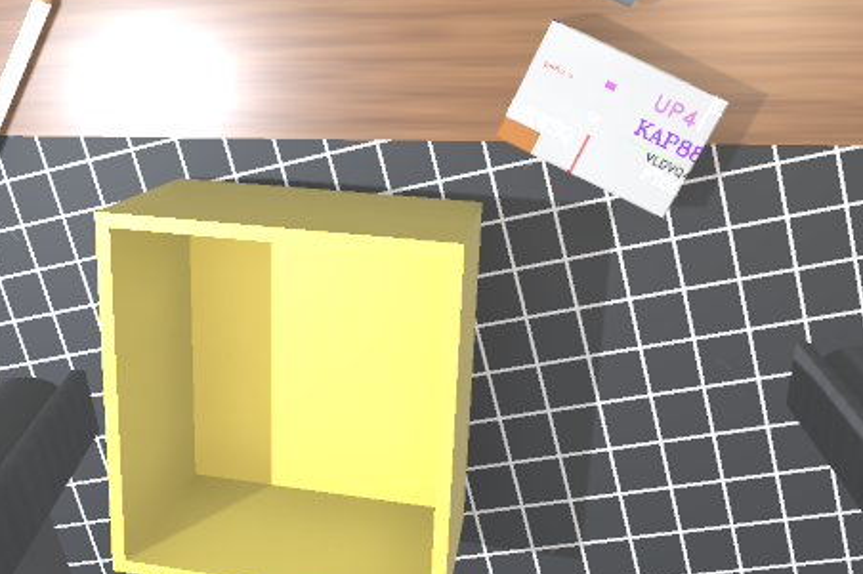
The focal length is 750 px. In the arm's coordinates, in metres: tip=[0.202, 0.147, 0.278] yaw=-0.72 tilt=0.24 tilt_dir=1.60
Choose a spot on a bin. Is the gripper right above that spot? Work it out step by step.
Bin: pixel (289, 389)
Spot straight below the gripper: (521, 140)
Error right in the picture ≈ -0.118 m
Error up in the picture ≈ -0.126 m
Picture right, in the arm's axes = (cos(yaw), sin(yaw)) = (cos(-0.72), sin(-0.72)) = (0.752, -0.659)
Picture up, in the arm's axes = (-sin(yaw), cos(yaw)) = (0.659, 0.752)
Move = error right × picture right + error up × picture up = -0.118 × (0.752, -0.659) + (-0.126) × (0.659, 0.752) = (-0.172, -0.017) m
Goal = tip + move = (0.202, 0.147) + (-0.172, -0.017) = (0.030, 0.130) m
Length of the move = √((-0.172)² + (-0.017)²) = 0.173 m
Lined up (within 0.02 m)? 0.173 ≥ 0.02, so no
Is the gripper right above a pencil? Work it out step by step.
Pencil: pixel (8, 86)
Spot straight below the gripper: (521, 140)
Error right in the picture ≈ -0.243 m
Error up in the picture ≈ 0.028 m
Picture right, in the arm's axes = (cos(yaw), sin(yaw)) = (cos(-0.72), sin(-0.72)) = (0.752, -0.659)
Picture up, in the arm's axes = (-sin(yaw), cos(yaw)) = (0.659, 0.752)
Move = error right × picture right + error up × picture up = -0.243 × (0.752, -0.659) + 0.028 × (0.659, 0.752) = (-0.164, 0.181) m
Goal = tip + move = (0.202, 0.147) + (-0.164, 0.181) = (0.038, 0.328) m
Length of the move = √((-0.164)² + 0.181²) = 0.244 m
Lined up (within 0.02 m)? 0.244 ≥ 0.02, so no
